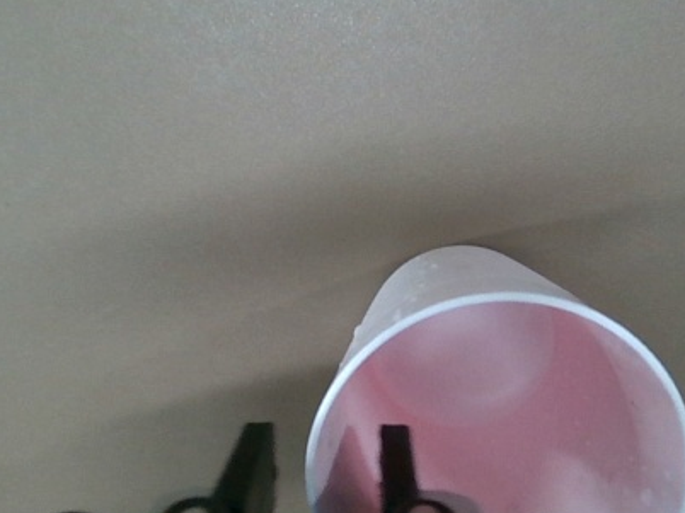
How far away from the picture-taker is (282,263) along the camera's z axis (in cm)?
20.5

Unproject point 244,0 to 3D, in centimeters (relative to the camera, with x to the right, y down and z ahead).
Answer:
(-2.8, -7.4, 18.7)

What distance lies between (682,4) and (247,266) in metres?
0.15

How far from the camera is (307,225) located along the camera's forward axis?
20.2 centimetres

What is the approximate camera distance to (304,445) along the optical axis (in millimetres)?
220

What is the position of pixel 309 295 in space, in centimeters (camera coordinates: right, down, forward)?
(-1.0, 1.2, 20.7)

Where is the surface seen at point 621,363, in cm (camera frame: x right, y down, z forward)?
(6.5, 2.5, 15.3)

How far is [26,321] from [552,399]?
164mm

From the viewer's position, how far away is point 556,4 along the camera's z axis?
0.18m

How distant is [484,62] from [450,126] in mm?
21

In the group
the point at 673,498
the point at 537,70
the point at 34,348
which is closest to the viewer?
the point at 673,498

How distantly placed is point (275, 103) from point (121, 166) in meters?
0.05

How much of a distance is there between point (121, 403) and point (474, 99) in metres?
0.15

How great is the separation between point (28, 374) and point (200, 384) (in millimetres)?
56

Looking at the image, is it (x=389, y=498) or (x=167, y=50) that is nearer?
(x=389, y=498)

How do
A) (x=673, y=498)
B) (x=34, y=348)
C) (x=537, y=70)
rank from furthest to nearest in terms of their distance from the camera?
1. (x=34, y=348)
2. (x=537, y=70)
3. (x=673, y=498)

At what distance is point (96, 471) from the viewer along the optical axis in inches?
8.91

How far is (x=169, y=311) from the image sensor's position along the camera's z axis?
0.693ft

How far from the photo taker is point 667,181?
19.2 cm

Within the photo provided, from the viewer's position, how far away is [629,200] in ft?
0.64

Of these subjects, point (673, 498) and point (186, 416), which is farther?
point (186, 416)

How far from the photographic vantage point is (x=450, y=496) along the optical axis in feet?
0.47

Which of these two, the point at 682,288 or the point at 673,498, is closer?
the point at 673,498
